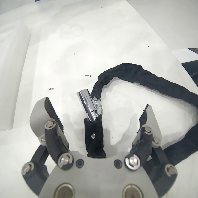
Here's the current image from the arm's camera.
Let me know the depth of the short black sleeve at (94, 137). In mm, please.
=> 125 mm
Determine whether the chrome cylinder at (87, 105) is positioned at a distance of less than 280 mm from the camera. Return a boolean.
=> True
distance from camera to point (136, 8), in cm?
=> 142.2 cm
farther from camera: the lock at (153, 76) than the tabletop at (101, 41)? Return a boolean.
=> False
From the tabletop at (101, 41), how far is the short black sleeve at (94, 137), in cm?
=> 23.2 cm
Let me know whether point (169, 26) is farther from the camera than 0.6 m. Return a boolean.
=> True
